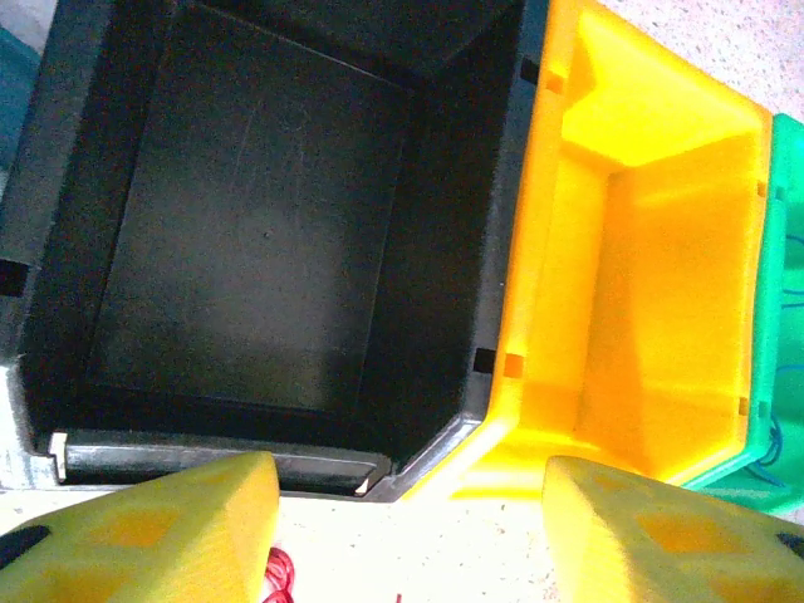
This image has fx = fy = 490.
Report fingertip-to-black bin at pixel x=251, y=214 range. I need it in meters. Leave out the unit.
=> 0.129
